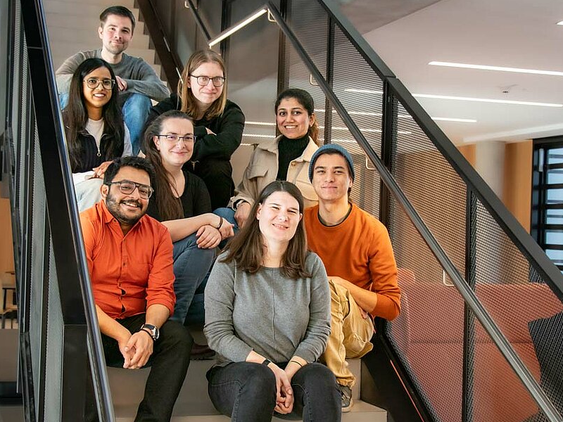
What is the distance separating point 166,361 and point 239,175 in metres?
2.00

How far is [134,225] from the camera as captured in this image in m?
3.09

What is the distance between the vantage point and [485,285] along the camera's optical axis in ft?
9.15

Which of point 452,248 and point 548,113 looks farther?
point 548,113

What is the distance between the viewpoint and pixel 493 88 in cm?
991

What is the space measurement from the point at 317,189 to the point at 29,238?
1188mm

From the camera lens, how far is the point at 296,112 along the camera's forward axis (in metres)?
3.99

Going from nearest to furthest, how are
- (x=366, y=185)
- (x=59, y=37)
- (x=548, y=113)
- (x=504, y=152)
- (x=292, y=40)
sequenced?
(x=366, y=185) < (x=292, y=40) < (x=59, y=37) < (x=548, y=113) < (x=504, y=152)

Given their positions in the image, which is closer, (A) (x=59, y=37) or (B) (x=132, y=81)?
(B) (x=132, y=81)

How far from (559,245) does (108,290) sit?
11.8 m

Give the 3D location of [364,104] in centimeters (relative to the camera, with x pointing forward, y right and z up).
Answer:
(368, 38, 49)

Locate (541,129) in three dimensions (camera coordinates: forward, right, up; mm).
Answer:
(13096, 4202, 1314)

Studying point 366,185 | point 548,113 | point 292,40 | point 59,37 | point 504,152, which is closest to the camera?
point 366,185

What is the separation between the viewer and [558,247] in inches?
534

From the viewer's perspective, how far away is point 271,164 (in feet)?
13.0

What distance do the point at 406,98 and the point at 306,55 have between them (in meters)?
1.11

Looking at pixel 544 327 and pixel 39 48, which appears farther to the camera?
pixel 39 48

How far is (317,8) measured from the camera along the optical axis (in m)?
4.28

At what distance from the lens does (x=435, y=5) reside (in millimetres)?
6277

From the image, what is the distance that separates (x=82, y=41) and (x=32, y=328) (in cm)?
443

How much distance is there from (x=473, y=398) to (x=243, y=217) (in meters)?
1.37

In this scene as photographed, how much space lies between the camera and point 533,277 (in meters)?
2.52

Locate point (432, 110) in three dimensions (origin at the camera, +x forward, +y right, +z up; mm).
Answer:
(11912, 2221, 1475)
